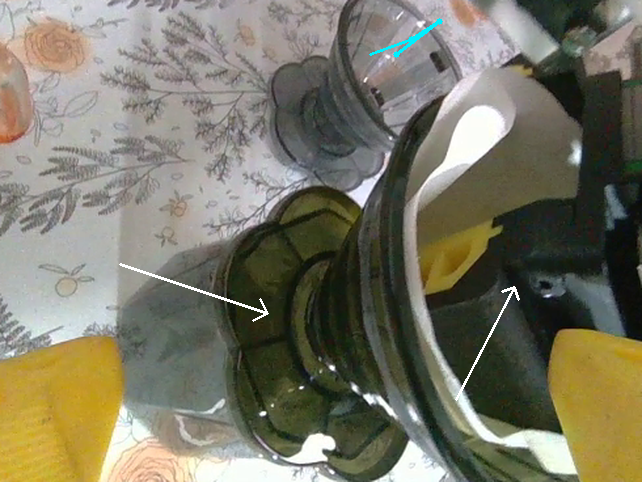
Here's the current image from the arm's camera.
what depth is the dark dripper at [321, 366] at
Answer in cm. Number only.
16.1
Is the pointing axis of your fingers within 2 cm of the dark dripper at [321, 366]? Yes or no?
no
